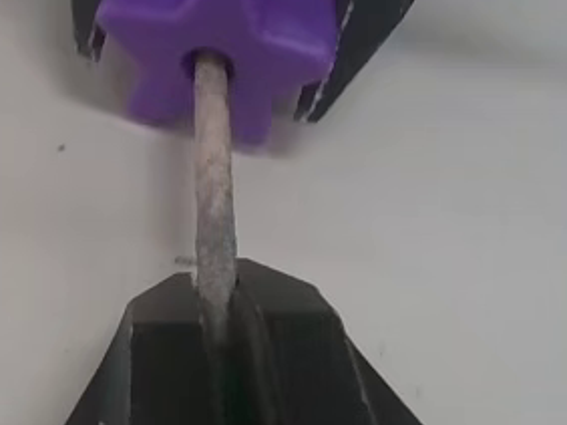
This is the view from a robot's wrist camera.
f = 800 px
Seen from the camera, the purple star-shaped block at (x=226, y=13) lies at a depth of 101 mm.
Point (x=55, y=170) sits 110 mm from the camera.
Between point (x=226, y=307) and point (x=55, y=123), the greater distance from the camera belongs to point (x=55, y=123).
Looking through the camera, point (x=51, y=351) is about 95 mm away.
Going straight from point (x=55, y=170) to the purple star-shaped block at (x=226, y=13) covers 33 mm.
